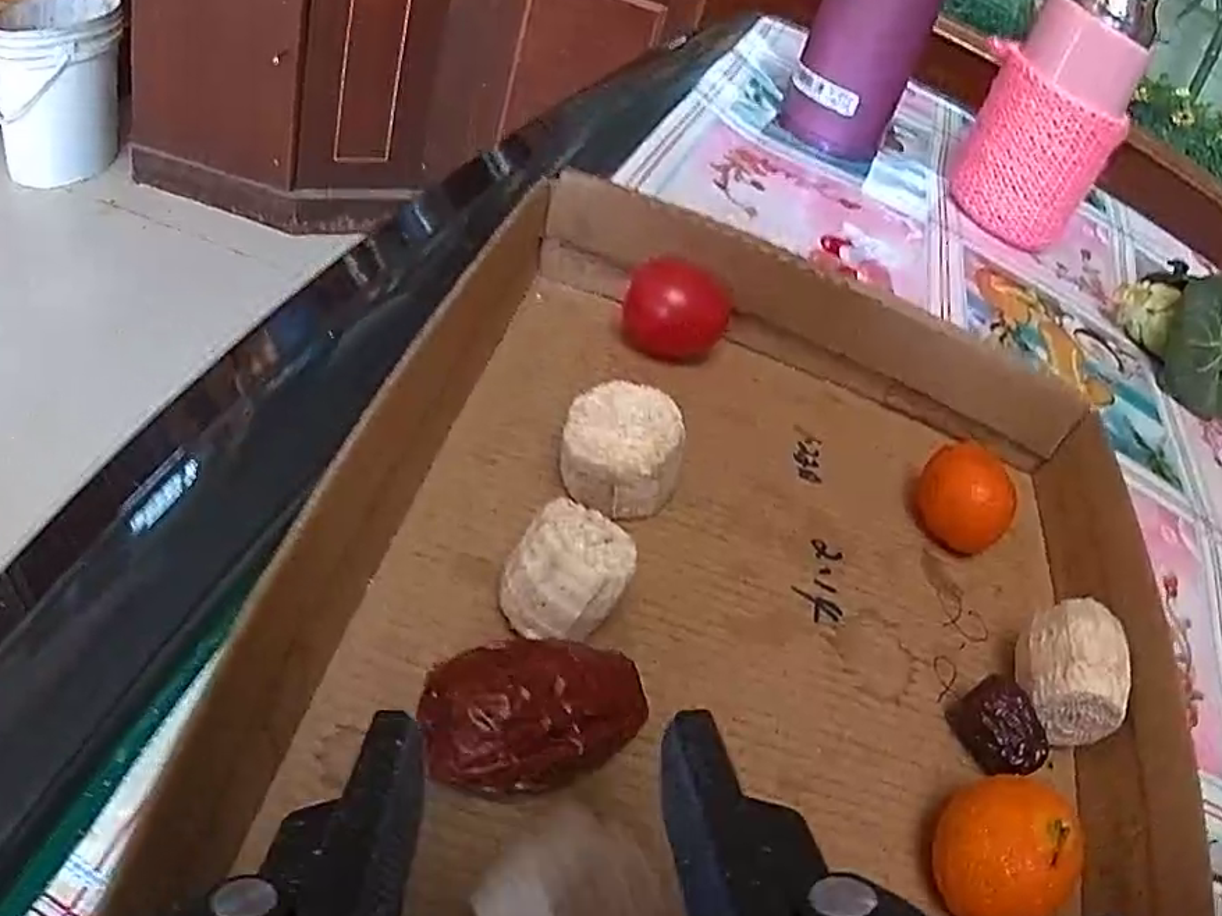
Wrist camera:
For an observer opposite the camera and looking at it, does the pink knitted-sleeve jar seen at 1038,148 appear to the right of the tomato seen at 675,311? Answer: no
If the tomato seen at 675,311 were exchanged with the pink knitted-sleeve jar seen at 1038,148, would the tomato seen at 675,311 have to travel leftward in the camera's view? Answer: no
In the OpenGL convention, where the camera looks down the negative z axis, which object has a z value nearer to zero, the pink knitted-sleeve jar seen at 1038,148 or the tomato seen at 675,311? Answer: the tomato
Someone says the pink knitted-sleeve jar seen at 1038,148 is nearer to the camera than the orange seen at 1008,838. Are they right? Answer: no
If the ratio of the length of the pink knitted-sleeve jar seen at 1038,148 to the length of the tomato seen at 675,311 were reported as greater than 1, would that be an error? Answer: no
